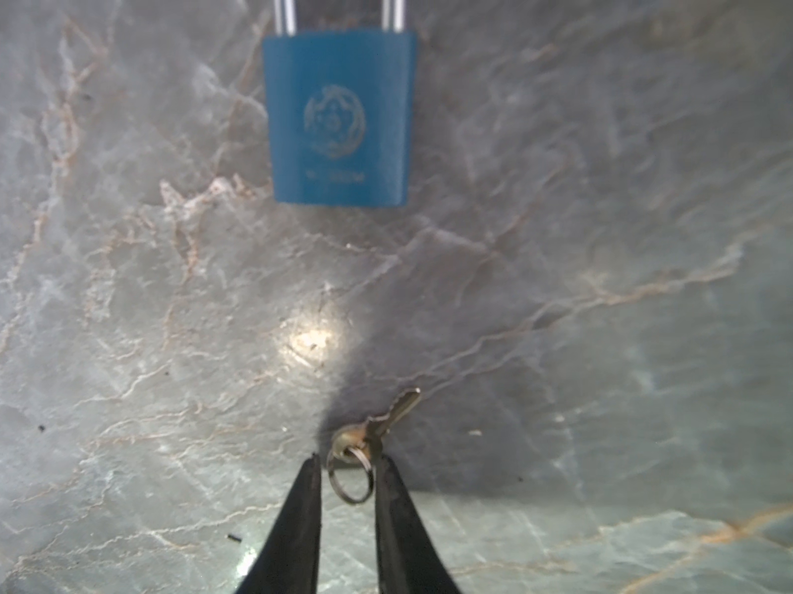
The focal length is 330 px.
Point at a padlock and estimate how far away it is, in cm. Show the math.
Location: (340, 77)
Endpoints: (266, 103), (411, 103)
Apparent size = 411 − 266 = 145 px
Actual size ≈ 2.4 cm
Distance from the camera = focal length × actual size ÷ apparent size = 330 × 2.4 ÷ 145 = 5.5 cm
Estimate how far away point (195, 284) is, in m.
0.086
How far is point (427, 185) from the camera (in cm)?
6.4
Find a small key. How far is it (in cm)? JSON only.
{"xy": [360, 436], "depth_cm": 9.3}
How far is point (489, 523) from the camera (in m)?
0.094
